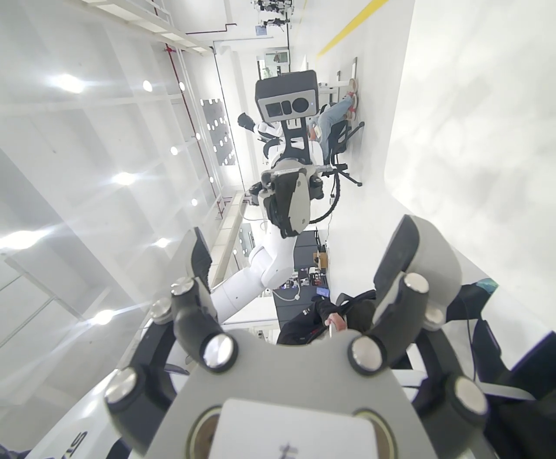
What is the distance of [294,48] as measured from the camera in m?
5.559

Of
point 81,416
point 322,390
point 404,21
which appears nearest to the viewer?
point 322,390

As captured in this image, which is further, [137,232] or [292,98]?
[137,232]

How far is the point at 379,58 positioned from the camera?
1.787m

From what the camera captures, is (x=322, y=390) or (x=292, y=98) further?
(x=292, y=98)

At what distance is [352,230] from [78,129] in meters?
4.915

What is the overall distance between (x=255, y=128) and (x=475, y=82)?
2.936 metres

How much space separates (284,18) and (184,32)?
2.858 metres

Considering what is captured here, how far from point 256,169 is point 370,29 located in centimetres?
560.2

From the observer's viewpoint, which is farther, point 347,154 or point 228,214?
point 228,214

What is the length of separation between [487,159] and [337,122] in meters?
2.470

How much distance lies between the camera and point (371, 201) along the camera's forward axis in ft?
7.291

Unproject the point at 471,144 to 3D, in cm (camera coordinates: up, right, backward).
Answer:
(8.8, 22.2, -24.3)

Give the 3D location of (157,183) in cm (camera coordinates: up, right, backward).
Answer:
(76.8, -338.9, -475.0)

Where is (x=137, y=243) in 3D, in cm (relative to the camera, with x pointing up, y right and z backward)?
(-60.9, -339.3, -415.9)

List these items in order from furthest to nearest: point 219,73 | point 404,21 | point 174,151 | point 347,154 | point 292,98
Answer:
1. point 219,73
2. point 174,151
3. point 347,154
4. point 404,21
5. point 292,98

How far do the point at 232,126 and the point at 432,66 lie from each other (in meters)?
7.216

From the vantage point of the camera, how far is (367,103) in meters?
2.118

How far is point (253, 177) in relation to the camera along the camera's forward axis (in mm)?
7238

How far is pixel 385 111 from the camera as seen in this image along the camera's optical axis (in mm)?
1770

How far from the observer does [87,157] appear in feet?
11.225

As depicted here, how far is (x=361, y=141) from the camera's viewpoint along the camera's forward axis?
237.8 cm

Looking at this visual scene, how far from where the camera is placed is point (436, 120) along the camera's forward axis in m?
0.297
